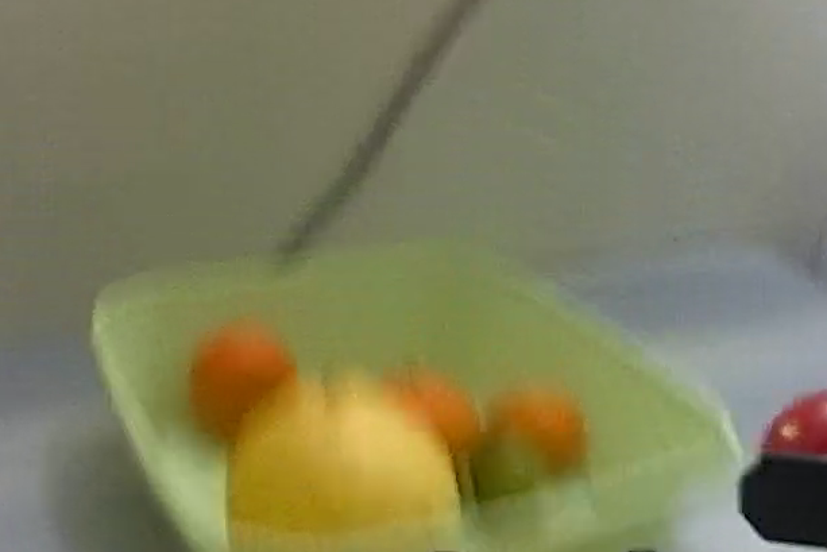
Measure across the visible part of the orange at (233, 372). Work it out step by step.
True size: about 4.2 cm
Edges: (193, 414), (273, 332)
Size in the image = sqrt((273 - 193)^2 + (414 - 332)^2) = 115 px
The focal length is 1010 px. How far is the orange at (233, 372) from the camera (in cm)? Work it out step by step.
Depth = focal length * true size / size in the image = 1010 * 4.2 / 115 = 36.9 cm
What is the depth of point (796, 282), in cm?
62.4
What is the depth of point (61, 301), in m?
0.415
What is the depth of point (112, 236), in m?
0.417
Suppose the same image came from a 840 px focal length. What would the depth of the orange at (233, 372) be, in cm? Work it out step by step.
Depth = focal length * true size / size in the image = 840 * 4.2 / 115 = 30.7 cm
